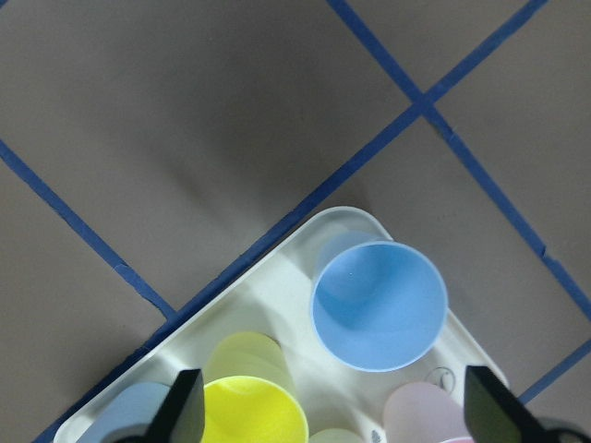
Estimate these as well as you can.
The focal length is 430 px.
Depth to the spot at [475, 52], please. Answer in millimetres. 300
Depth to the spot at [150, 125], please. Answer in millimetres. 296
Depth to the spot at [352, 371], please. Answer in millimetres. 327
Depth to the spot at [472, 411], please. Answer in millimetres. 139
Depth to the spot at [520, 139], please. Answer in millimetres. 312
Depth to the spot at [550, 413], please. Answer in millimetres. 351
